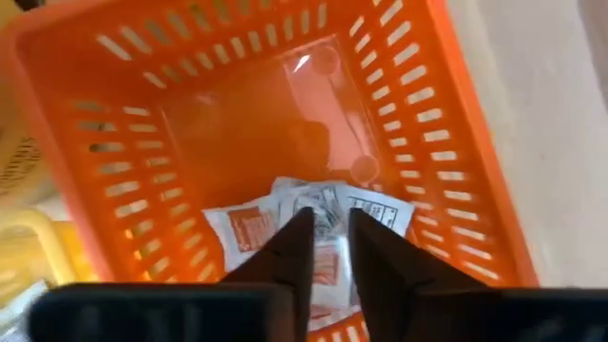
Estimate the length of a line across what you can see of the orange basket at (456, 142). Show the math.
Physical span ≈ 12.1 cm
Opposite edges: (40, 142), (490, 142)
Span in pixels = 490 − 40 = 450 px
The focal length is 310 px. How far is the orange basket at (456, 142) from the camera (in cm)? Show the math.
Depth = focal length × physical span / span in pixels = 310 × 12.1 / 450 = 8.3 cm
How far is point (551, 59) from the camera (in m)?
0.143
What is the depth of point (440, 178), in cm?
10.6
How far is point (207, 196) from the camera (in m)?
0.135
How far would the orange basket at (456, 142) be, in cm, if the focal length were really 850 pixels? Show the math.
Depth = focal length × physical span / span in pixels = 850 × 12.1 / 450 = 22.9 cm
